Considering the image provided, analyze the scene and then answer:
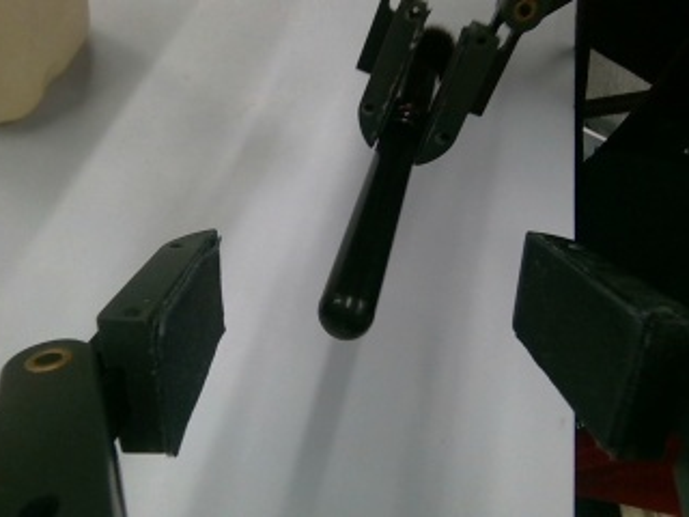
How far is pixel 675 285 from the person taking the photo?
25.9 centimetres

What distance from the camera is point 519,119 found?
30.4cm

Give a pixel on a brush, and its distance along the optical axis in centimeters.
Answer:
(373,231), 10.7 centimeters

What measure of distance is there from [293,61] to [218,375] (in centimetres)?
17.5

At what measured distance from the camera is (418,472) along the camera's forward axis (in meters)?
0.197

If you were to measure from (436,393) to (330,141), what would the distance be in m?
0.136

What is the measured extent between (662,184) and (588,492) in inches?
7.65

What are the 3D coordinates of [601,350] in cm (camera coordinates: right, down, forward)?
(4.5, 1.6, 8.3)

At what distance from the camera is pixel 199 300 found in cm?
8.8

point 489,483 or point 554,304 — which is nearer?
point 554,304

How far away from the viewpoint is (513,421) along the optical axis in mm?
222

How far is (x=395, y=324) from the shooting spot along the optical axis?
0.220m

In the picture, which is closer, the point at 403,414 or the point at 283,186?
the point at 403,414

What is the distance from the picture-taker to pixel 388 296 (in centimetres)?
22.4

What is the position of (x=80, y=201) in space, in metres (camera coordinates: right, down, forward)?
(-0.111, -0.024, 0.191)

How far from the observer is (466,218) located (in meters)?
0.259

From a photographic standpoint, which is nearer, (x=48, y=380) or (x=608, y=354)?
(x=48, y=380)

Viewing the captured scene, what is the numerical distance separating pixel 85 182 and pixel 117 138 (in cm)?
2.6
